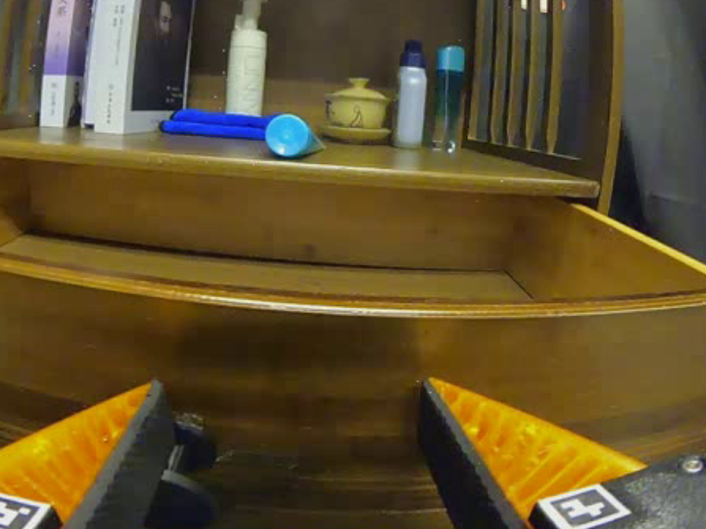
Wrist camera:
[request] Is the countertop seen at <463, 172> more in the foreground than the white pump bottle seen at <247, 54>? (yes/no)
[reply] yes
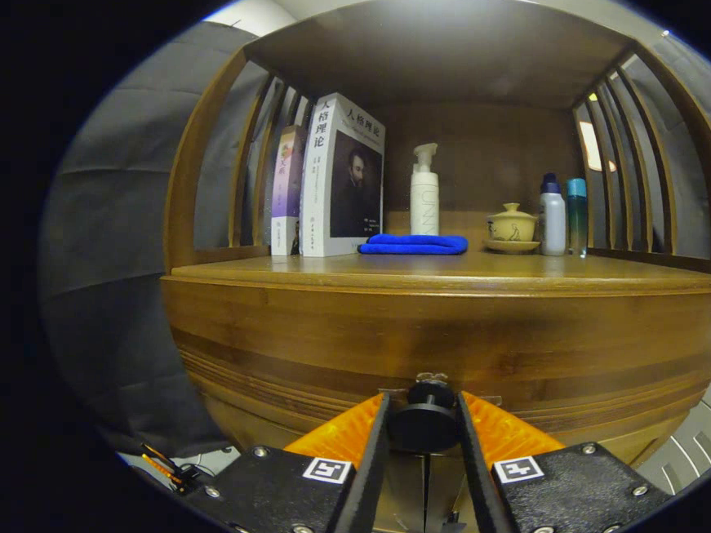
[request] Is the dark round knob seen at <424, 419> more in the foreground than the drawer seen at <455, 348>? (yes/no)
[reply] yes
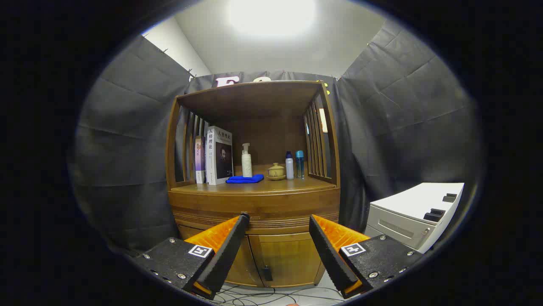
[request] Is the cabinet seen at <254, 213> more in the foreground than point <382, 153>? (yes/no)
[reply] yes
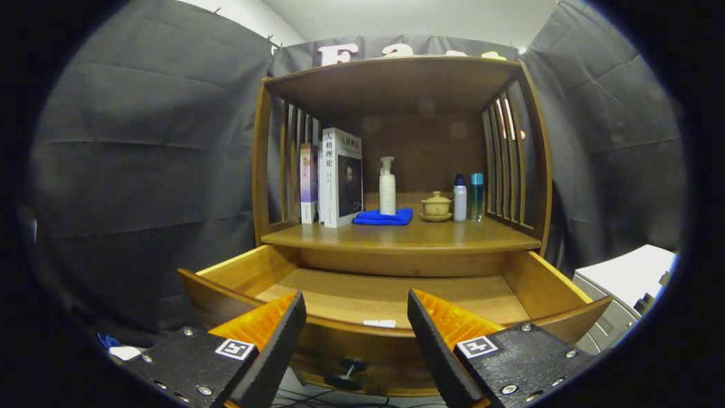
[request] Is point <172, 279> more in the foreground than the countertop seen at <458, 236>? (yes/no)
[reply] no
